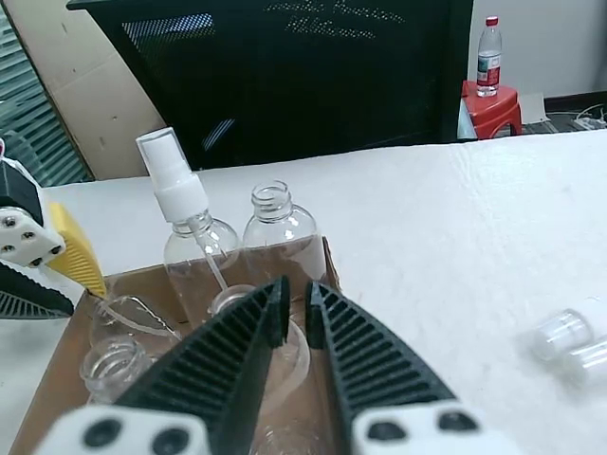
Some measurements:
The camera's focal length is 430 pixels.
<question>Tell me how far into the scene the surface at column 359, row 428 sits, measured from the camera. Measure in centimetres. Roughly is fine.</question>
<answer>About 8 cm</answer>
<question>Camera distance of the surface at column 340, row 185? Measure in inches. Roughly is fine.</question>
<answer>About 18 in</answer>
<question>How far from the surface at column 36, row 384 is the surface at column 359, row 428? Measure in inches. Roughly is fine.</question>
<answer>About 12 in</answer>
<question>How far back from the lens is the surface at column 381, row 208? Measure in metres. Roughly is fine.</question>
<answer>About 0.41 m</answer>
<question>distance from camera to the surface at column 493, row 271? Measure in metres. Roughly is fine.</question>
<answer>About 0.32 m</answer>
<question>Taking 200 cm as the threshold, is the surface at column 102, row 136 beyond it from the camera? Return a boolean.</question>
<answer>False</answer>
